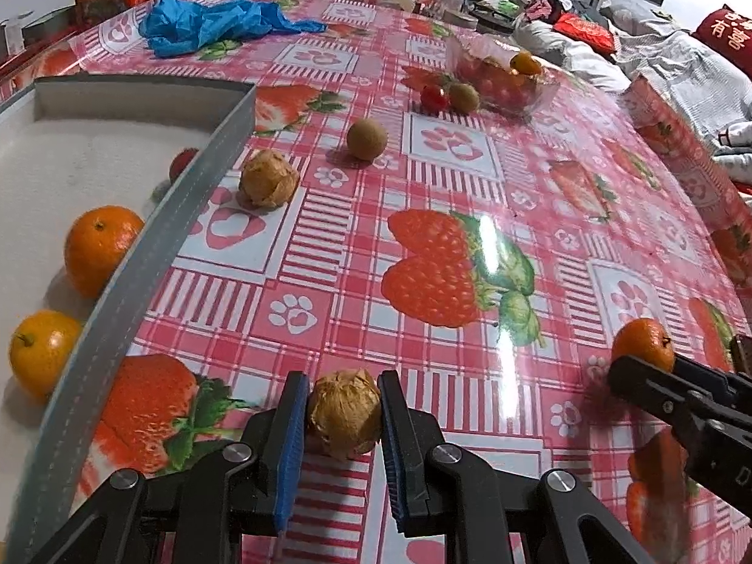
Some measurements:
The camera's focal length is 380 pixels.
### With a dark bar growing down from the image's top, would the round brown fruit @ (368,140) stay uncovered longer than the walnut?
No

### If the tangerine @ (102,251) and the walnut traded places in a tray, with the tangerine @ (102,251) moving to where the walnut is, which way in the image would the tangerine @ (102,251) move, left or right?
Right

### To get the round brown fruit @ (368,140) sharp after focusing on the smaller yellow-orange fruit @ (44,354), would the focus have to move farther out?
Yes

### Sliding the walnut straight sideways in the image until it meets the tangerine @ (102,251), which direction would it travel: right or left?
Left

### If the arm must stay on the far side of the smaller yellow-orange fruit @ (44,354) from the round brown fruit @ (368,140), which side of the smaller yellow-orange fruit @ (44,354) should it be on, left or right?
Left

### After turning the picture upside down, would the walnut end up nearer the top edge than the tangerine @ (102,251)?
Yes

